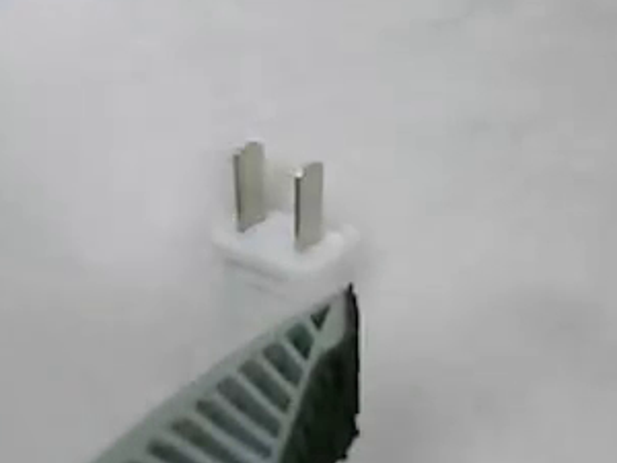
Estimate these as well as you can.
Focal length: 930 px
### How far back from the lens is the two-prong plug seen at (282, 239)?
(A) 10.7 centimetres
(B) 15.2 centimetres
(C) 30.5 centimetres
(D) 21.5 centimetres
B

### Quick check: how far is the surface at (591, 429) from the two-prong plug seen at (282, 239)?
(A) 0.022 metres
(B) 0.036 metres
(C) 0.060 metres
C

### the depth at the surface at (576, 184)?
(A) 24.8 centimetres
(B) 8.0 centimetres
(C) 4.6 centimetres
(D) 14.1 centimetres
D

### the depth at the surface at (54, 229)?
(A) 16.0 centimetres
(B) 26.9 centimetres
A

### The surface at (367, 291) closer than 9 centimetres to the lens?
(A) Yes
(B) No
B

